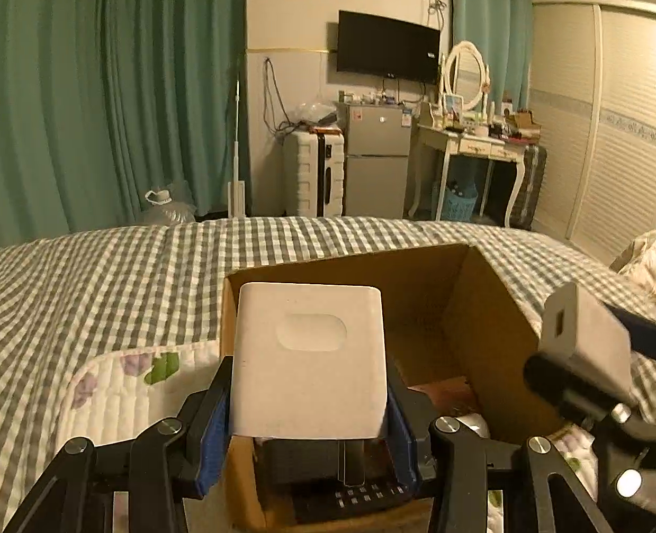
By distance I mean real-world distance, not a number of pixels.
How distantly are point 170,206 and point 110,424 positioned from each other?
4.522 feet

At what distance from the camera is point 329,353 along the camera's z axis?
9.5 centimetres

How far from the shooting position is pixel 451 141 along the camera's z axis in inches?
69.15

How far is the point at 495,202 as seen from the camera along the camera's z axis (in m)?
2.317

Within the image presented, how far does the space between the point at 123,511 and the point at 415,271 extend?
0.310 metres

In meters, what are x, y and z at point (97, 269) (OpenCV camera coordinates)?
(-0.306, 0.000, 0.356)

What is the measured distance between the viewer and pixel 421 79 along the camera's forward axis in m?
1.897

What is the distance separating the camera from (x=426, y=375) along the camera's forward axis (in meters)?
0.289

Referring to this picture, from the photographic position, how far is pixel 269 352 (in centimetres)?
9.4

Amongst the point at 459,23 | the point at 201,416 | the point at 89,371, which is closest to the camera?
the point at 201,416

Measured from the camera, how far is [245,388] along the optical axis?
88 millimetres

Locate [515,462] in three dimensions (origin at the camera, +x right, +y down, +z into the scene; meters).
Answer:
(0.050, 0.050, 0.063)

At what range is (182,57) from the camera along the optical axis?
5.099ft

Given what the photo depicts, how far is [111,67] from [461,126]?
2236 mm

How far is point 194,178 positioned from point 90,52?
1.125 m

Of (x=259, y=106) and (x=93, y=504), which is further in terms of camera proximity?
(x=259, y=106)

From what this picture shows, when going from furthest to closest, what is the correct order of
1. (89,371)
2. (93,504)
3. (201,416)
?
(89,371)
(201,416)
(93,504)

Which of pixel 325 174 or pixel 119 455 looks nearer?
pixel 119 455

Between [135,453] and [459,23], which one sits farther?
[459,23]

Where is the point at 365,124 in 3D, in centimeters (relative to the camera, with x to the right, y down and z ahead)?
(21.6, -78.9, 168.2)

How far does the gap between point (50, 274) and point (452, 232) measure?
63.9 centimetres

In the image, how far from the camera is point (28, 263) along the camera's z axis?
14.26 inches

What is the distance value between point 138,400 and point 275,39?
2.078m
